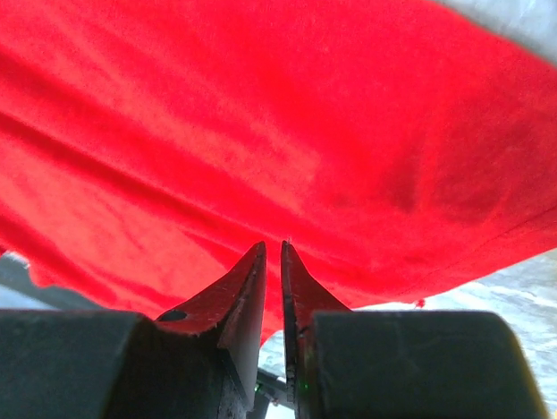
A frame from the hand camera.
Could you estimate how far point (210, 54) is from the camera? 5.3 inches
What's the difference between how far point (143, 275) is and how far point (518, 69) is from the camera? 8.4 inches
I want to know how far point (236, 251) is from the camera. 8.7 inches
